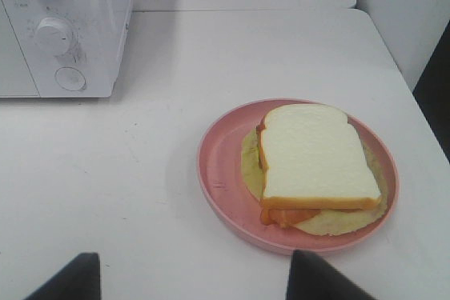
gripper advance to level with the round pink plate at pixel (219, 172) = 32 centimetres
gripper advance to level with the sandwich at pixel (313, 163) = 27 centimetres
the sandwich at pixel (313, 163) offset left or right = Right by 12 centimetres
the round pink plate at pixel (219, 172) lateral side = Right
